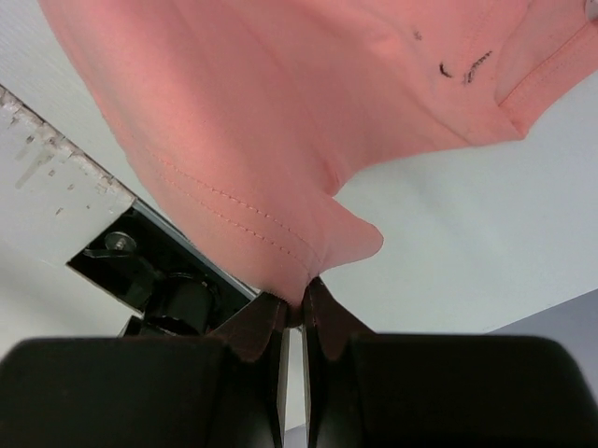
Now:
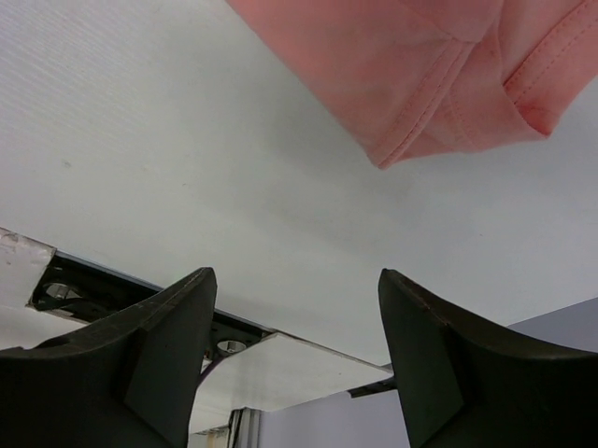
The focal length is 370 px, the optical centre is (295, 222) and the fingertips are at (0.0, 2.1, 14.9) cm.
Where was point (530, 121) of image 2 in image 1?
[515, 128]
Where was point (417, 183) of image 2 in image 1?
[444, 172]
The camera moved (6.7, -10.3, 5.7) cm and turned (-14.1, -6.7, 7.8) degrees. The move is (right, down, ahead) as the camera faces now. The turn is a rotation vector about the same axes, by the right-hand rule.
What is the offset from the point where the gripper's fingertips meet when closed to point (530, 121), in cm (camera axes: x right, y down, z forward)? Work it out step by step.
Match in image 1: (515, 128)
Lens distortion: small
Corrected for the turn = (515, 128) rotated by (14.1, 6.7, -7.8) degrees = (585, -32)
Disparity in y = -32 - 121 = -153 px
Pixels from centre = -32 - 222 = -254 px
Depth = (focal length · move down - pixels from centre · move ahead) / disparity = (370 · (-10.3) - (-254) · 5.7) / (-153) = (-3811 - (-1447.8)) / (-153) = -2363.2 / (-153) = 15.4 cm
Right of the camera ≈ 9.9 cm
Down from the camera ≈ -4.3 cm
From the fingertips = (right, down, depth) - fingertips = (9.9, -4.3, 15.4) - (0.0, 2.1, 14.9) = (9.9, -6.4, 0.5) cm
Between the fingers? no
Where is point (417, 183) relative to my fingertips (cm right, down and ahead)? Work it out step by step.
Match in image 1: (444, 172)
Lens distortion: small
Corrected for the turn = (444, 172) rotated by (14.1, 6.7, -7.8) degrees = (495, 42)
Disparity in y = 42 - 183 = -141 px
Pixels from centre = 42 - 222 = -180 px
Depth = (focal length · move down - pixels from centre · move ahead) / disparity = (370 · (-10.3) - (-180) · 5.7) / (-141) = (-3811 - (-1026)) / (-141) = -2785 / (-141) = 19.8 cm
Right of the camera = (x - centre x) · depth / focal length = (417 - 295) · 19.8 / 370 = 6.5 cm
Down from the camera = (y - centre y) · depth / focal length = (183 - 222) · 19.8 / 370 = -2.1 cm
From the fingertips = (right, down, depth) - fingertips = (6.5, -2.1, 19.8) - (0.0, 2.1, 14.9) = (6.5, -4.2, 4.9) cm
Between the fingers? no
